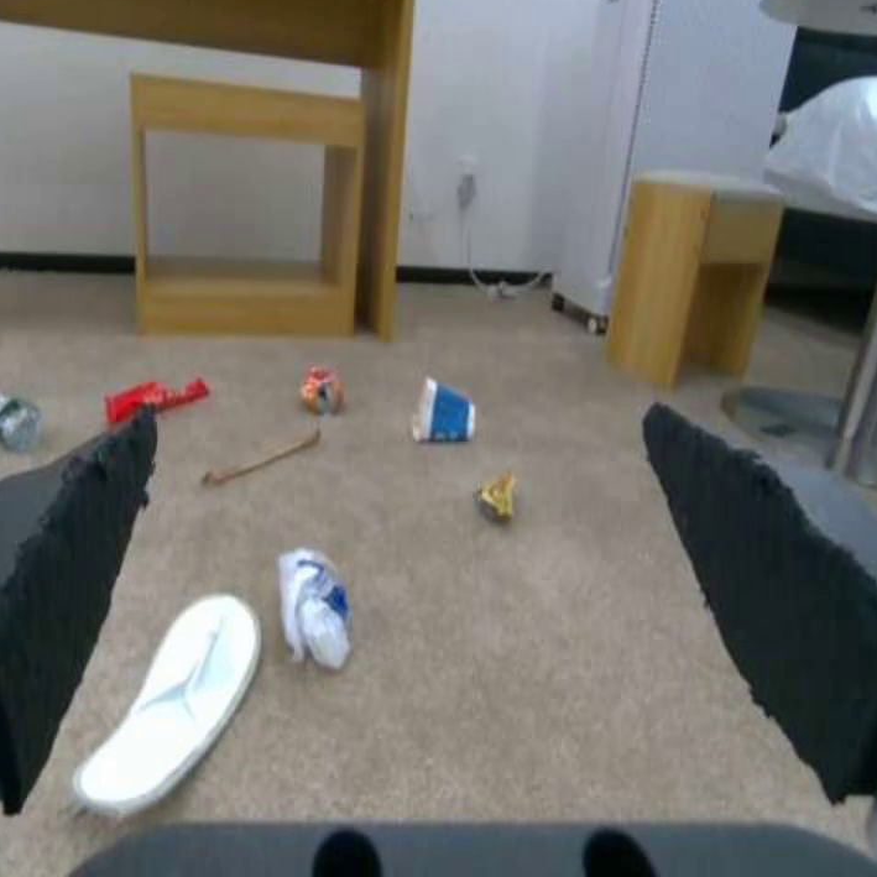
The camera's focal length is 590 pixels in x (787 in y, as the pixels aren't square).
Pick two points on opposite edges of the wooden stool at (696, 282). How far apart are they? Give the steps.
Physical span ≈ 41.1 cm
Endpoints: (620, 269), (763, 295)
Apparent span = sqrt((763 - 620)^2 + (295 - 269)^2) = 145 px
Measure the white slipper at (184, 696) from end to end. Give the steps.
Physical span ≈ 23.8 cm
Endpoints: (108, 815), (245, 604)
Apparent span = sqrt((245 - 108)^2 + (815 - 604)^2) = 252 px
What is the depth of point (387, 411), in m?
1.288
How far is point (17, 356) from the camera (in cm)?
134.0
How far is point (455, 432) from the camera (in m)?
1.178
